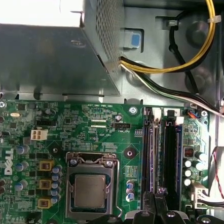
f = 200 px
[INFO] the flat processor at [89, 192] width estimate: 3 centimeters
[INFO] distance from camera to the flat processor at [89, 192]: 20 centimeters
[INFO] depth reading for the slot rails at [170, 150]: 19 centimeters
